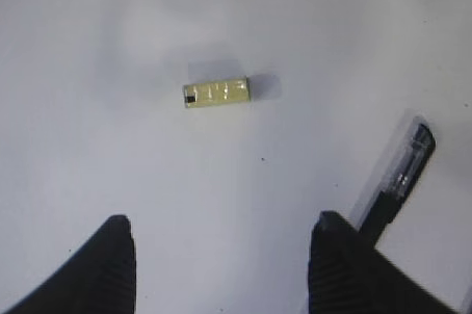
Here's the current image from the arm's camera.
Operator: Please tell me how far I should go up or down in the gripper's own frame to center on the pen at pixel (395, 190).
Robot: down 6.3 cm
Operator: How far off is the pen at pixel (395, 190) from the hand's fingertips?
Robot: around 15.9 cm
